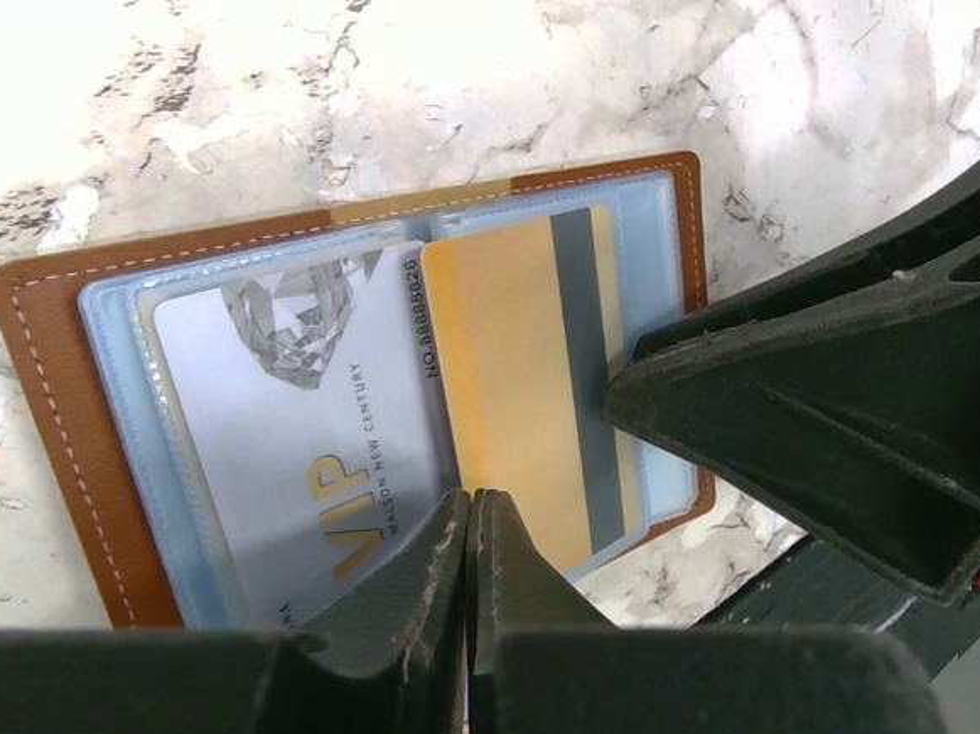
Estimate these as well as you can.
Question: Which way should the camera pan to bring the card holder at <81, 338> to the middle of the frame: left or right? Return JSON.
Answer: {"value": "left"}

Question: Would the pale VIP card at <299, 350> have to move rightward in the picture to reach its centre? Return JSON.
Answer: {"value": "yes"}

